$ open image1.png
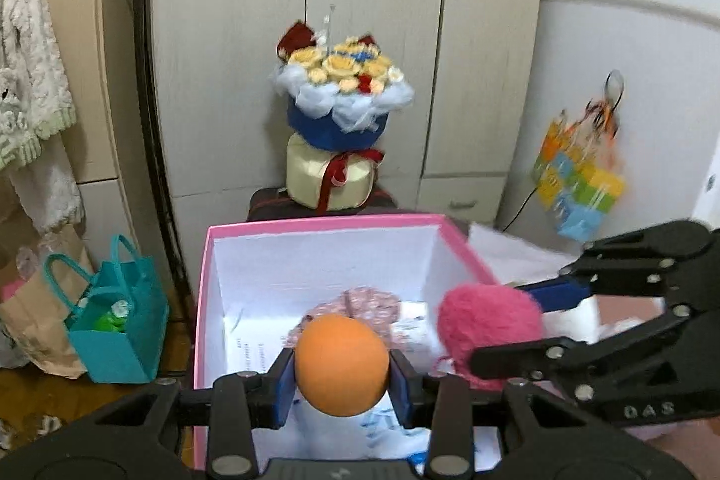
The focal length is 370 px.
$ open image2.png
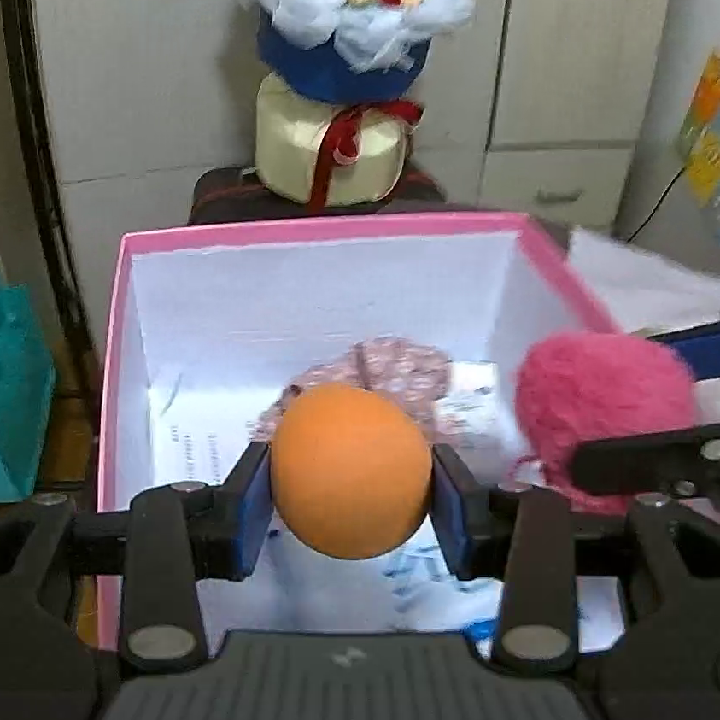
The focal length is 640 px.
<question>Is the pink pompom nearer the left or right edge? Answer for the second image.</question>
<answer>right</answer>
